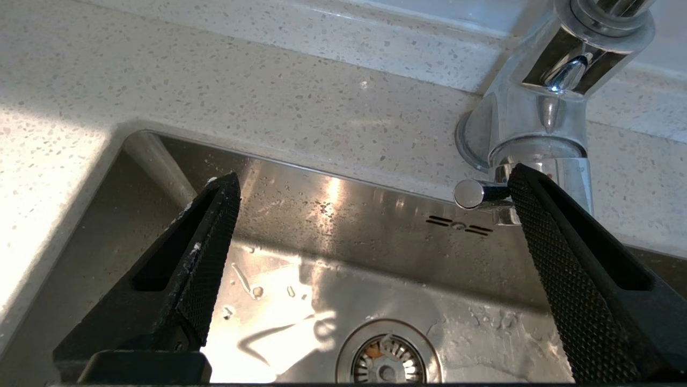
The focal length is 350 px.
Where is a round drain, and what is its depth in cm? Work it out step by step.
Position in the image: (387, 355)
Endpoints: (341, 351), (433, 351)
Apparent size = 433 - 341 = 92 px
Real size ≈ 10.2 cm
Depth = focal length × real size / apparent size = 350 × 10.2 / 92 = 38.8 cm
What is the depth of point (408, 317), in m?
0.395
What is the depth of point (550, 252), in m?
0.093
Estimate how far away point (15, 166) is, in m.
0.238
